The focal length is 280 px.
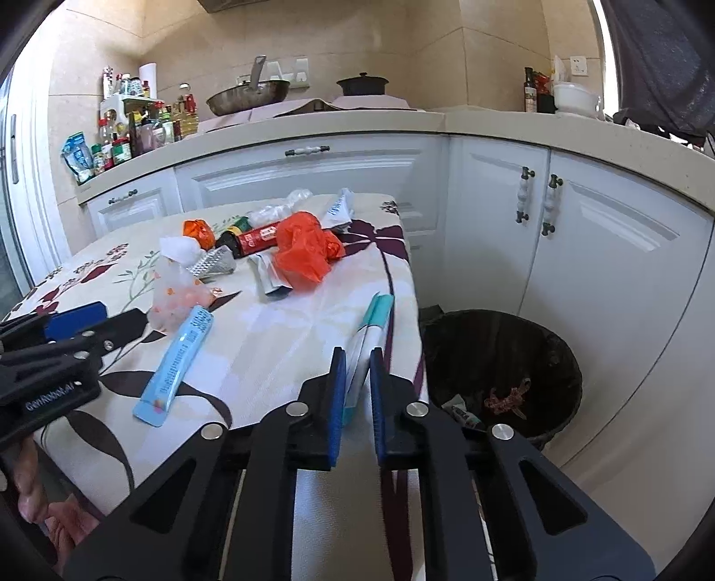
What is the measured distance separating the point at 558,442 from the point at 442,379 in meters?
0.330

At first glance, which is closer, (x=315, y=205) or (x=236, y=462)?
(x=236, y=462)

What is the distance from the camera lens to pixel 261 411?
0.116m

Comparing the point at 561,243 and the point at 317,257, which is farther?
the point at 561,243

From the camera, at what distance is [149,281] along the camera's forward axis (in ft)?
0.785

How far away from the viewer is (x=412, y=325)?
0.549 feet

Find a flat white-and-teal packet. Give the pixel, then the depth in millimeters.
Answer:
(373, 322), 150 millimeters

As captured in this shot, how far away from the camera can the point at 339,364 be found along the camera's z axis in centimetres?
10.6

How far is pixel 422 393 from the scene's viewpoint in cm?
12.5

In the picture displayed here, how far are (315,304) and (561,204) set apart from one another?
467 mm

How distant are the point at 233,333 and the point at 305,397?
4.07 inches

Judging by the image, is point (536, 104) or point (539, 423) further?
point (536, 104)

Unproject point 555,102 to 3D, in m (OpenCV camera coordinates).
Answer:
(0.660, -0.625, 0.583)

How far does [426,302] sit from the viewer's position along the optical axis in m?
1.019

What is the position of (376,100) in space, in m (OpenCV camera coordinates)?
(0.058, -0.610, 0.746)

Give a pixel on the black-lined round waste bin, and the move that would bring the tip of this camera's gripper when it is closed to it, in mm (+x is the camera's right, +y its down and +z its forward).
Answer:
[502,375], offset (263, 124, 311)

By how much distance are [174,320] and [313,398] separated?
0.130 m

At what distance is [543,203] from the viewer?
16.75 inches

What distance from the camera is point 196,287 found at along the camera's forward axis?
0.578 ft
